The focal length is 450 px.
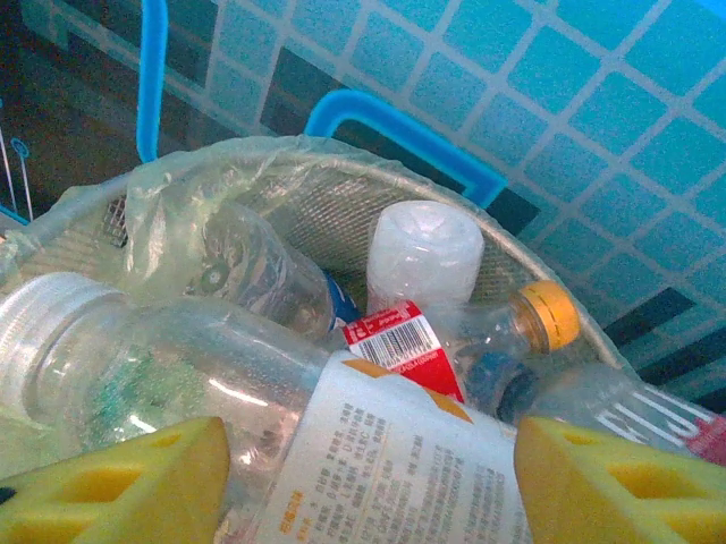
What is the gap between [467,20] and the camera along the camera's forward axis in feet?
0.681

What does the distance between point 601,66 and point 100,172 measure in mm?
365

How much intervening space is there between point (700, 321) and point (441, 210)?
185mm

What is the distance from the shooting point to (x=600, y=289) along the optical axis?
0.903ft

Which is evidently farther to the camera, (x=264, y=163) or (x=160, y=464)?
(x=264, y=163)

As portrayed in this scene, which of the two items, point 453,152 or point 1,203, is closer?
point 453,152

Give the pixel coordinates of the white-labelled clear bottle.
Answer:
(386, 453)

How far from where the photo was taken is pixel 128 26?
0.270 meters

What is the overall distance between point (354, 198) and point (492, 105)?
0.086 m

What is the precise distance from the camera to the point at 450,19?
0.210m

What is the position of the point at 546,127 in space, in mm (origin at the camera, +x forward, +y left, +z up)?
(226, -93, 76)

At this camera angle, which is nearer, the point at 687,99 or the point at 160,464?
the point at 160,464

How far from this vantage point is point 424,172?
266 millimetres

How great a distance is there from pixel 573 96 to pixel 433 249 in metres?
0.105

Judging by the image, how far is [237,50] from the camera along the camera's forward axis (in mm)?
256

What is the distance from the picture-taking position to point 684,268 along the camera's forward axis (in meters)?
0.248

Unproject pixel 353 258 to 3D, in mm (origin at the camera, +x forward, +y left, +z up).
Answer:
(257, 7, 10)

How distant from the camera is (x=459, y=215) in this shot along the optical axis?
21.0cm

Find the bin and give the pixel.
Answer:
(329, 204)
